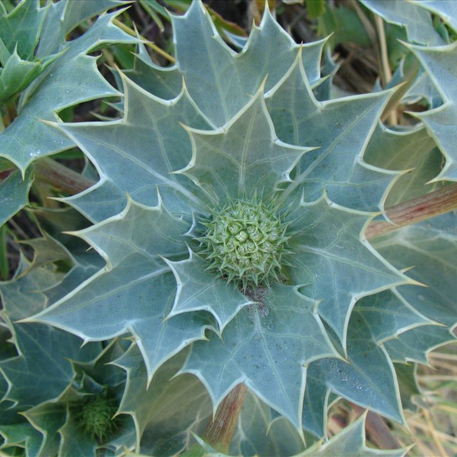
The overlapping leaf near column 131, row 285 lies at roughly 18 cm from the camera.
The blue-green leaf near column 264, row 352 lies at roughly 18 cm from the camera.
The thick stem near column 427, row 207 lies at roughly 19 cm from the camera.
